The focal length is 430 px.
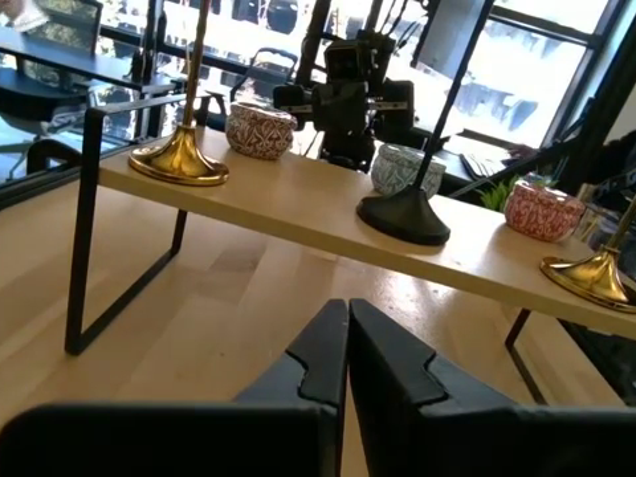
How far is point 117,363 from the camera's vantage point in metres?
0.312

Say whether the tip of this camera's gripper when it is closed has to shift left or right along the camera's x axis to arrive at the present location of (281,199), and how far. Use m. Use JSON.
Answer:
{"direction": "left", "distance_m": 0.032}

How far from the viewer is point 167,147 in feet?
0.919

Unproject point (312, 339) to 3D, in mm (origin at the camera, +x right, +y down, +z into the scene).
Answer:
(-1, 19, 79)

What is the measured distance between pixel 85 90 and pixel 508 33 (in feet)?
9.851

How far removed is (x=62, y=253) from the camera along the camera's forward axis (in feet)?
1.378

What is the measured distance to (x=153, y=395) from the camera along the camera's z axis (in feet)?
0.972

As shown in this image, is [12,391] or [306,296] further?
[306,296]

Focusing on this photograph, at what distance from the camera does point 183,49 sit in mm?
3259

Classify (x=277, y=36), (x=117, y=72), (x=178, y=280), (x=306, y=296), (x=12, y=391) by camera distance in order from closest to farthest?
1. (x=12, y=391)
2. (x=178, y=280)
3. (x=306, y=296)
4. (x=117, y=72)
5. (x=277, y=36)

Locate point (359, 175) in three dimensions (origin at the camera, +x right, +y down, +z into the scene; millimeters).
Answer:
(40, -62, 423)

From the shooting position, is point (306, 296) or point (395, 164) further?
point (306, 296)

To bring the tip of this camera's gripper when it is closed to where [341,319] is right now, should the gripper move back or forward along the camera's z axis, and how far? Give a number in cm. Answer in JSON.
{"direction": "back", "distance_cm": 2.0}

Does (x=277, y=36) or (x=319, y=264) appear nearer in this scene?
(x=319, y=264)

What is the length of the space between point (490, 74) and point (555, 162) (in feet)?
10.105

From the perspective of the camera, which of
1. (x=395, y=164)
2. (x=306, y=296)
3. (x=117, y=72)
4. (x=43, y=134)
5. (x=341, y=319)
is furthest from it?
(x=43, y=134)

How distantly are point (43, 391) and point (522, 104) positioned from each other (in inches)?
151.69

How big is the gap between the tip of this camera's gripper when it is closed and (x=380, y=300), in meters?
0.418

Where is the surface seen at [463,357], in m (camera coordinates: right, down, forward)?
(0.152, 0.125, 0.454)

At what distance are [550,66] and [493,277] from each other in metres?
3.790

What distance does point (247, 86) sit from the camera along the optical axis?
10.968 feet

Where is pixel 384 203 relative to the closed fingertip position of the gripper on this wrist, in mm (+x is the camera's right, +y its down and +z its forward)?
(40, -45, 193)

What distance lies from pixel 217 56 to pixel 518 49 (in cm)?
231.9

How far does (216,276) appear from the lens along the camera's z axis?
0.466m

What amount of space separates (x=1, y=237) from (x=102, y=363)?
0.213 metres

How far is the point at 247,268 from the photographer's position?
1.642ft

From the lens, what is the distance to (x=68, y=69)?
6.290 ft
